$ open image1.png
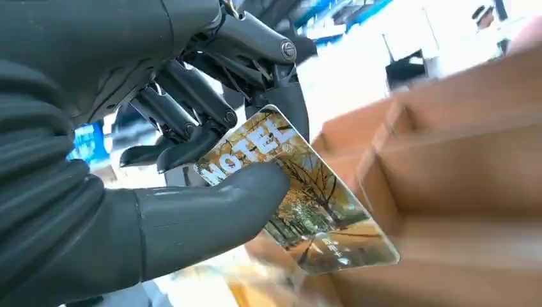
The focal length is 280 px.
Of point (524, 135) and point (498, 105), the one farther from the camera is point (498, 105).
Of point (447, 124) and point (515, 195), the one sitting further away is point (447, 124).
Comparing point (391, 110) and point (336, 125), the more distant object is point (336, 125).
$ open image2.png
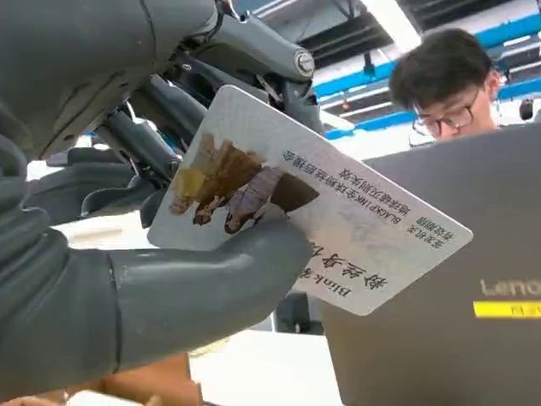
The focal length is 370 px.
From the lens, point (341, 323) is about 36.8 cm away.
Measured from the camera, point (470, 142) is 26.9 cm away.
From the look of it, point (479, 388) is 29.7 cm from the camera.
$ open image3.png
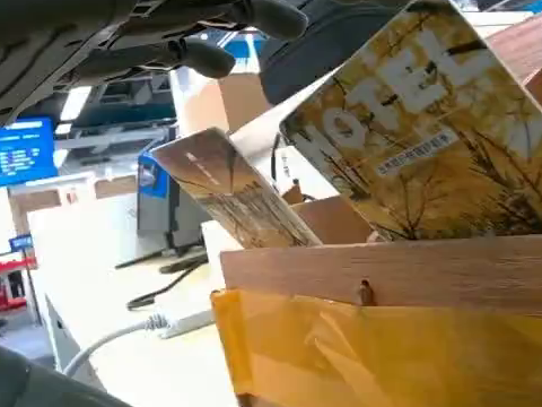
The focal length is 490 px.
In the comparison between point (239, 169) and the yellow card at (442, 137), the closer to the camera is the yellow card at (442, 137).
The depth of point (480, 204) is 9.0 cm.
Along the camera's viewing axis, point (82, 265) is 151.5 cm out.
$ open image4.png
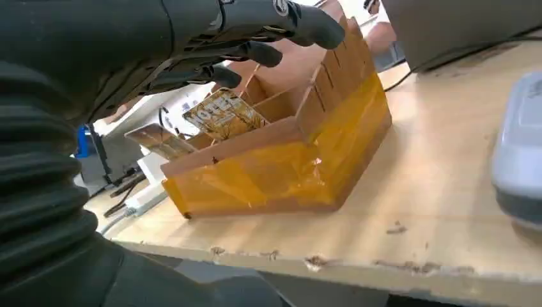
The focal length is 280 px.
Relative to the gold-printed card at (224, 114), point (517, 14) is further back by 14.0 cm.
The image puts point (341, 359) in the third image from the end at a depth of 37.4 cm.
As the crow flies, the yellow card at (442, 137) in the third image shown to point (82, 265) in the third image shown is 156.5 cm.
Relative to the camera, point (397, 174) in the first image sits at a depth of 18.3 cm.
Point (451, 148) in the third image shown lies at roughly 8.5 cm from the camera.
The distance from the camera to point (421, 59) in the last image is 42.2 cm.
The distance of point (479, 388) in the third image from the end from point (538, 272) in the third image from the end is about 11.4 cm.
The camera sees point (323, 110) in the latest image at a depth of 19.0 cm.
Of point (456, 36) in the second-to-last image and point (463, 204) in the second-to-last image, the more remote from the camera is point (463, 204) in the second-to-last image.
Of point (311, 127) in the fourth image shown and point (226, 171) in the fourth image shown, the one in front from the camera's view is point (311, 127) in the fourth image shown.
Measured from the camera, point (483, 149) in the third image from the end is 26.5 cm away.
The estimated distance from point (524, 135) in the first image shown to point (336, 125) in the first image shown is 16.2 cm.
